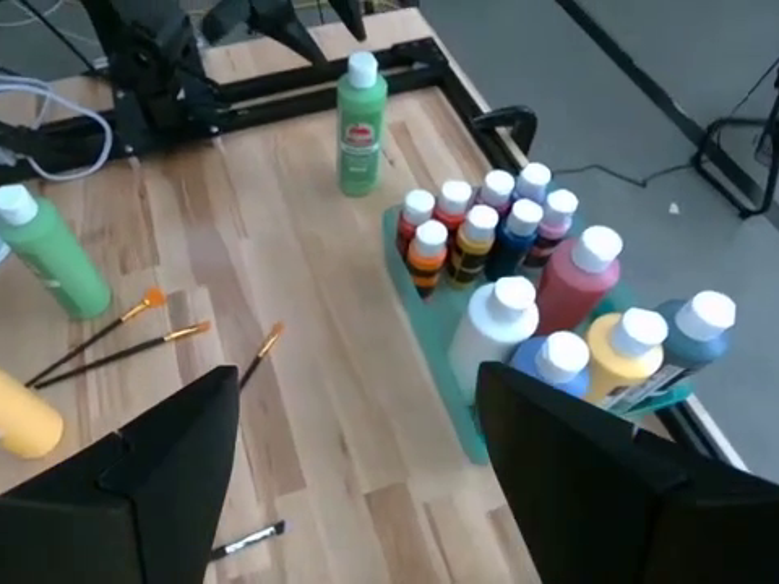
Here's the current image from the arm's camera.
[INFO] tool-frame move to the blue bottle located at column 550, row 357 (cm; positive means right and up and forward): [13.4, -9.8, 19.7]
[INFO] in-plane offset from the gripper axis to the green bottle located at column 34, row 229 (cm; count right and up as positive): [-24.3, -4.7]
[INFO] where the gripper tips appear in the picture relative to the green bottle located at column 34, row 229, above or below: below
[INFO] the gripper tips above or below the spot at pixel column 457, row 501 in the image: above
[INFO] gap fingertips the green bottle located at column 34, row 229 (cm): 40.7
